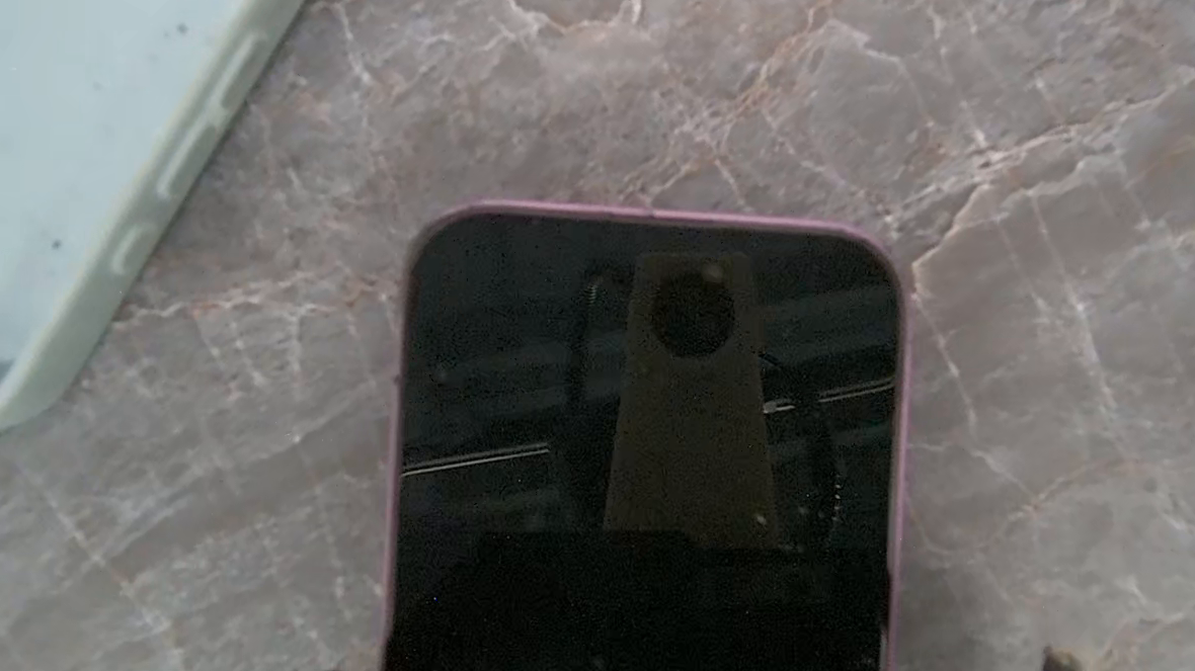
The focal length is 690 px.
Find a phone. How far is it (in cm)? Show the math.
Pixel: (651, 428)
Edge pixels: (388, 574), (891, 604)
Span in pixels = sqrt((891 - 388)^2 + (604 - 574)^2) = 504 px
Physical span ≈ 7.1 cm
Depth = focal length * physical span / span in pixels = 690 * 7.1 / 504 = 9.7 cm
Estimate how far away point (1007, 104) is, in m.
0.107
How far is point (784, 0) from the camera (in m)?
0.106
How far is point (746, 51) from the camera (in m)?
0.106
